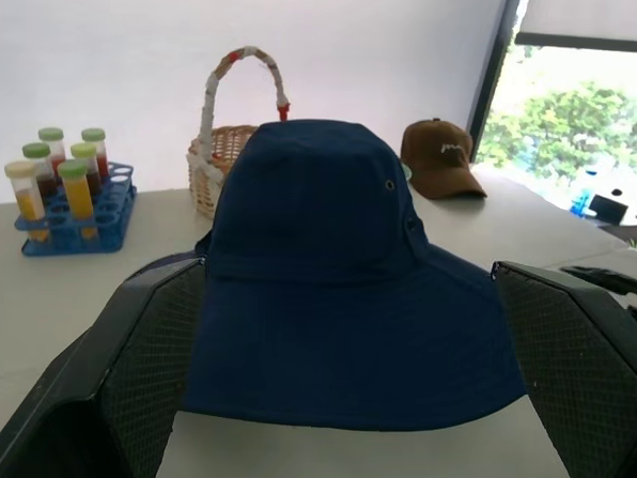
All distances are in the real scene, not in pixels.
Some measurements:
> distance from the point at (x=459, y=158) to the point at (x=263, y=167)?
0.606 metres
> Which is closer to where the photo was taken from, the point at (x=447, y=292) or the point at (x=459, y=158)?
The point at (x=447, y=292), it seems.
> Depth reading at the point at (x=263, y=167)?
Close to 0.298 metres.
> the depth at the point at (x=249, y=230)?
Around 0.310 metres.
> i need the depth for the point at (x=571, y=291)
The depth is 0.078 metres.
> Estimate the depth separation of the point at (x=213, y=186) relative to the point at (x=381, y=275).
My estimate is 0.290 metres.
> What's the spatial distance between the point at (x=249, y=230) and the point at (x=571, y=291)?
Looks like 0.253 metres.
